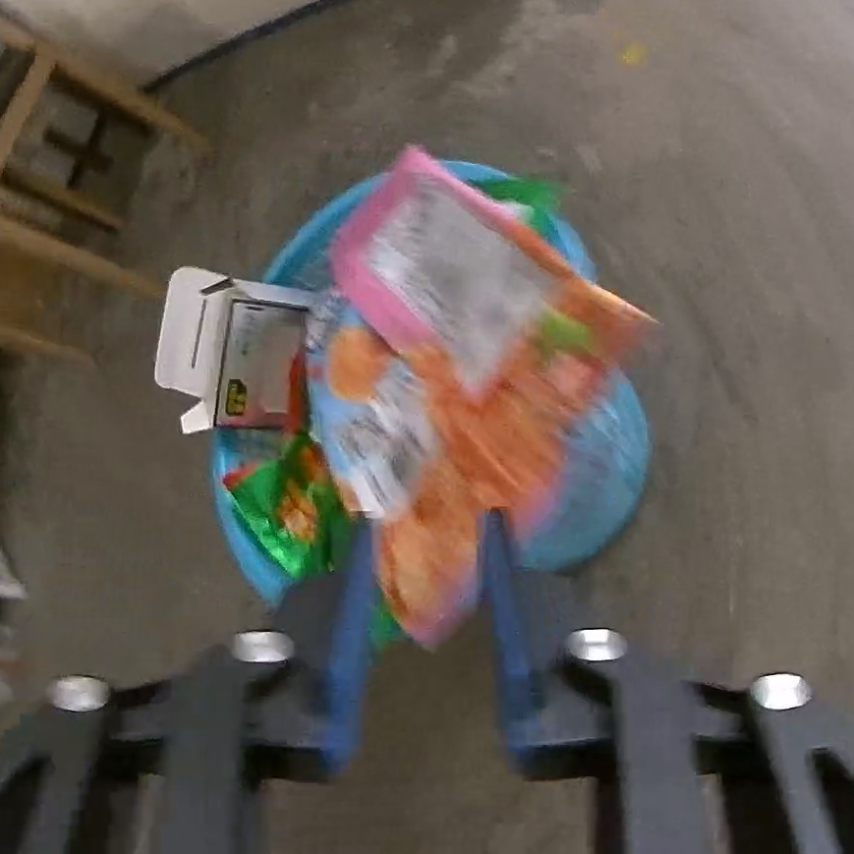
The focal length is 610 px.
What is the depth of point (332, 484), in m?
0.311
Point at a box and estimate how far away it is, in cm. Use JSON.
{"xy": [229, 344], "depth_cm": 35.8}
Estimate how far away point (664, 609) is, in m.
0.351
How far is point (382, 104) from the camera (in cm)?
66.7
